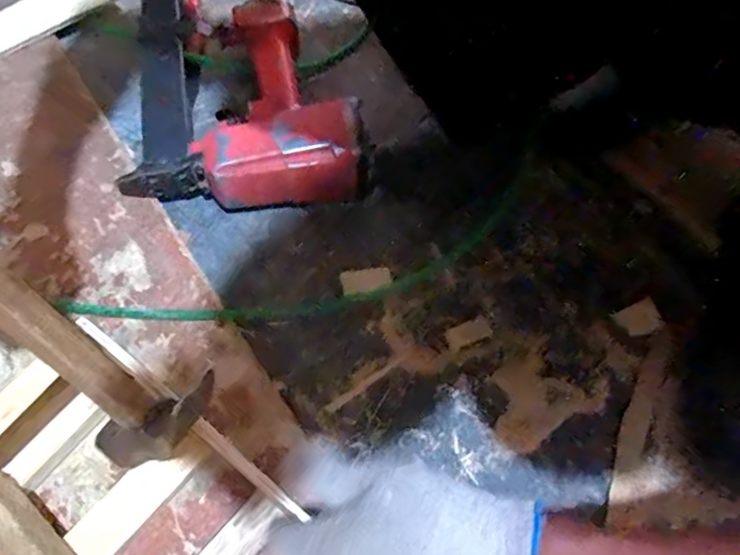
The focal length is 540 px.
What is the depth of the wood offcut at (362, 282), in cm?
49.8
